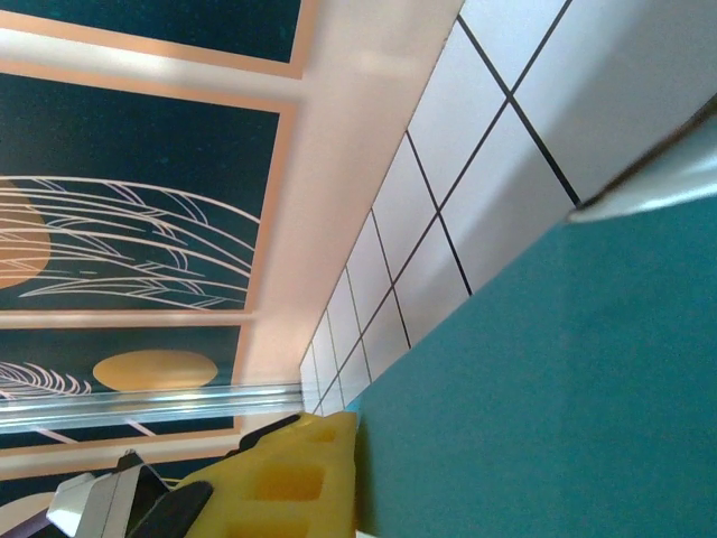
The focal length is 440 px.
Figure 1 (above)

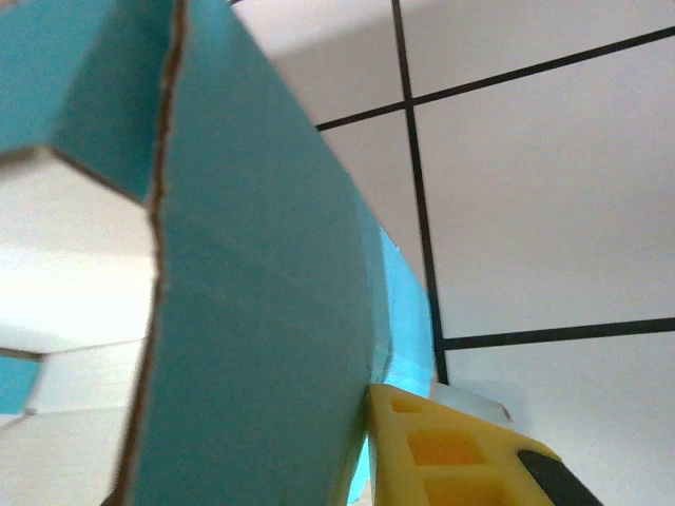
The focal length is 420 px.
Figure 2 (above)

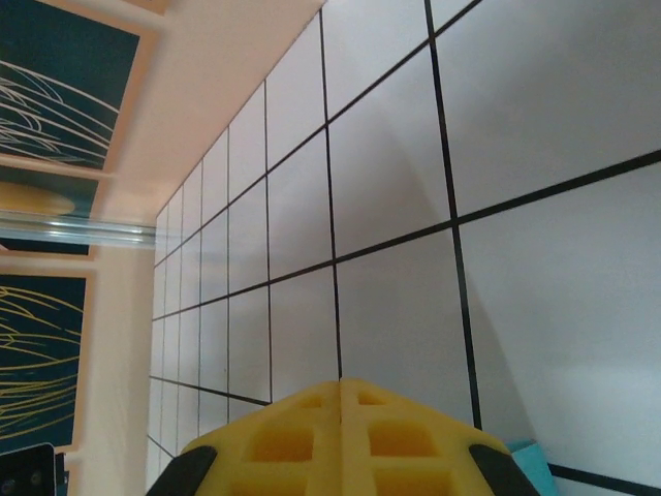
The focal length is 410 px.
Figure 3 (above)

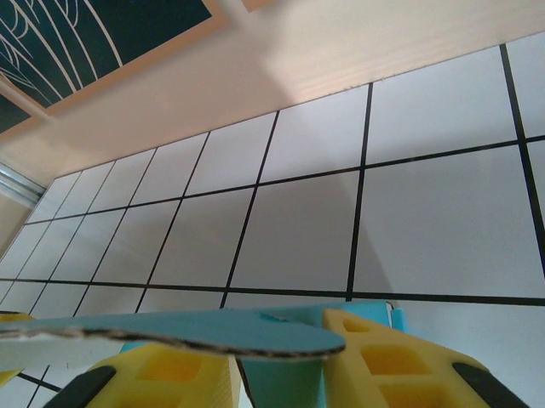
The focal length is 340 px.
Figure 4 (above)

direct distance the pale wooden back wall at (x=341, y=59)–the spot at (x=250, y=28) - 8.3 centimeters
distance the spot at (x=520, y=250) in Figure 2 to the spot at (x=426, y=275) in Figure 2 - 3.3 centimeters
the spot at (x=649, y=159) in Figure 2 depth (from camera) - 13.6 centimeters
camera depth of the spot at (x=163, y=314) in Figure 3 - 68.4 centimeters
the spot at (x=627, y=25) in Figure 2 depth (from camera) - 15.1 centimeters
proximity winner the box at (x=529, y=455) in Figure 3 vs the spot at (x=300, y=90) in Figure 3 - the box at (x=529, y=455) in Figure 3
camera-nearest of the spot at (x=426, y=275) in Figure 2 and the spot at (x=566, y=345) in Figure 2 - the spot at (x=566, y=345) in Figure 2
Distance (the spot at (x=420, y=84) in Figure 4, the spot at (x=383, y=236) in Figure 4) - 14.0 centimeters
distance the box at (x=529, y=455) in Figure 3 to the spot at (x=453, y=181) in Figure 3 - 11.7 centimeters
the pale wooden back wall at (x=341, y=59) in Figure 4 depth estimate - 29.3 centimeters
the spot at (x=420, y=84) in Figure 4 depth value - 27.2 centimeters
